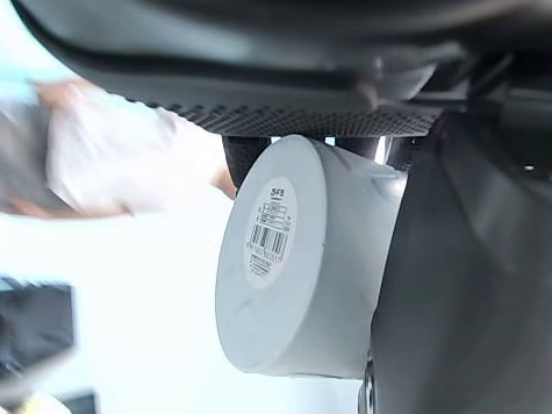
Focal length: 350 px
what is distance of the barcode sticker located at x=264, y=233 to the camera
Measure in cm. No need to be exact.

9 cm

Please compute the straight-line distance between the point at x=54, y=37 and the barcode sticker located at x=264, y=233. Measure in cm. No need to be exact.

6 cm

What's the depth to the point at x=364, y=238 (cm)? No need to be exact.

8 cm

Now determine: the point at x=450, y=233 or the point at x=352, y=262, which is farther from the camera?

the point at x=352, y=262

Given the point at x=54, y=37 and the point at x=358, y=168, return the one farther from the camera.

the point at x=358, y=168

